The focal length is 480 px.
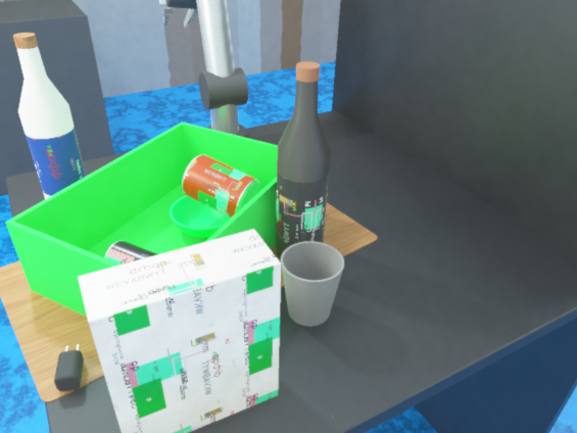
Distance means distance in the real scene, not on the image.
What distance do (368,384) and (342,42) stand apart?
88.1 cm

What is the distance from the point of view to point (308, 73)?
2.013ft

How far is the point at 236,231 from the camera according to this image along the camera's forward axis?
0.662 meters

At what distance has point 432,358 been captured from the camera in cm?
61.6

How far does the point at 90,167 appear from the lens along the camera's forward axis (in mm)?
1007

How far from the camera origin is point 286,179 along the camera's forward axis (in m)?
0.683

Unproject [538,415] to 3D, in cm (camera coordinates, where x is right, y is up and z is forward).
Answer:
(49.2, -39.1, 95.7)

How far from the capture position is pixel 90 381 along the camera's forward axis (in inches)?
22.44

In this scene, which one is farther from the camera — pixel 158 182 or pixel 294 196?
pixel 158 182

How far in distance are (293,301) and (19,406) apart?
106.9 centimetres

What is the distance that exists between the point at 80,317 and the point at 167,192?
1.076 feet

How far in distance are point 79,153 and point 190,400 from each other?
1.721ft

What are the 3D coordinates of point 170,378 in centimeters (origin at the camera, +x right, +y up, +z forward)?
(-11.4, -15.6, 46.3)

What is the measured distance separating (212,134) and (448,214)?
457 millimetres

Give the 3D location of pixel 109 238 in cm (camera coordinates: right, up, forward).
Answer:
(-29.8, -3.6, 80.0)

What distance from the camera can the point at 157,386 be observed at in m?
0.460

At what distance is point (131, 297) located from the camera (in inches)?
16.07

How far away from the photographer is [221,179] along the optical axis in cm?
75.3

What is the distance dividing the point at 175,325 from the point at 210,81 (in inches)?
26.73
